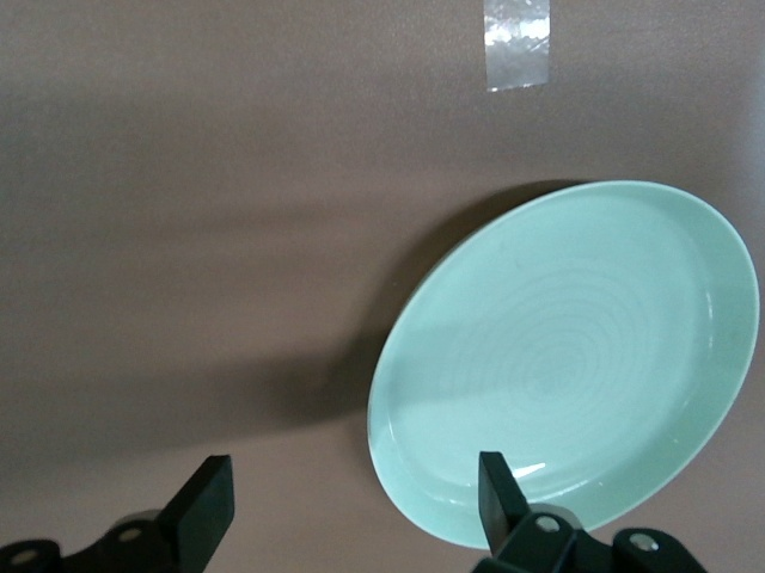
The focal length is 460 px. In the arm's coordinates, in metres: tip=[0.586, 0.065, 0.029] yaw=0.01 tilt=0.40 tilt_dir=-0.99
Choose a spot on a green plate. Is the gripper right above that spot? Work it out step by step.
Green plate: pixel (562, 358)
Going straight down, the gripper lands at: (341, 400)
Gap right in the picture ≈ 0.104 m
Gap up in the picture ≈ 0.005 m
Picture right, in the arm's axes = (cos(yaw), sin(yaw)) = (cos(0.01), sin(0.01)) = (1.000, 0.010)
Picture up, in the arm's axes = (-sin(yaw), cos(yaw)) = (-0.010, 1.000)
Move = gap right × picture right + gap up × picture up = 0.104 × (1.000, 0.010) + 0.005 × (-0.010, 1.000) = (0.104, 0.006) m
Target = tip + move = (0.586, 0.065) + (0.104, 0.006) = (0.690, 0.071) m
Length of the move = √(0.104² + 0.006²) = 0.104 m
Lined up (within 0.02 m)? 0.104 ≥ 0.02, so no
